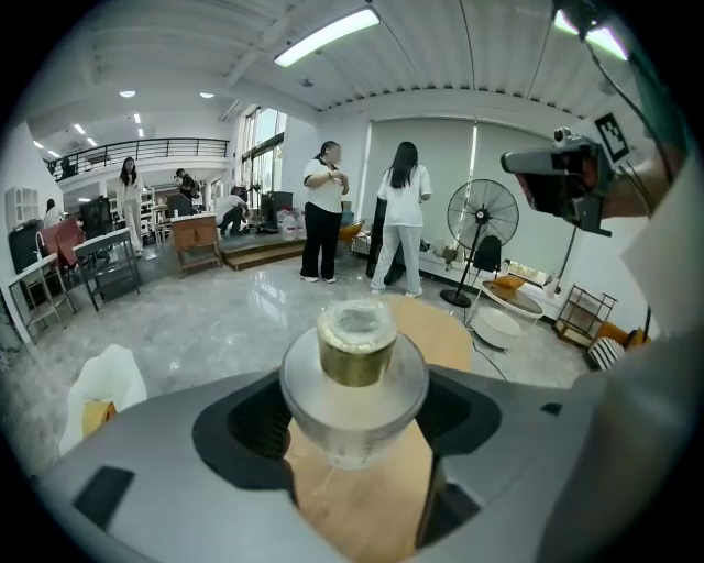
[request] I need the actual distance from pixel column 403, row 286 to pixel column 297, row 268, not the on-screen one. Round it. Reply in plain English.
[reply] I get 1.6m.
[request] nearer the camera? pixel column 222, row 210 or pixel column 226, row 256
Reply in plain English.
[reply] It looks like pixel column 226, row 256 is nearer.
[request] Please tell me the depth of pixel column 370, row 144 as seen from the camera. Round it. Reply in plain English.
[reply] 2.6m, roughly.
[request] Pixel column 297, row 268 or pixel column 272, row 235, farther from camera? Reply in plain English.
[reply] Looks like pixel column 272, row 235.
